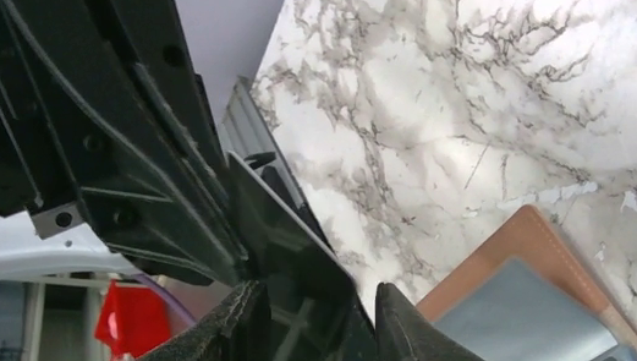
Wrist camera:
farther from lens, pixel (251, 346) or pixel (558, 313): pixel (558, 313)
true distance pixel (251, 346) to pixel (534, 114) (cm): 23
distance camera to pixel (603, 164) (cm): 24
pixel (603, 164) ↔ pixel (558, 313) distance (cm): 7
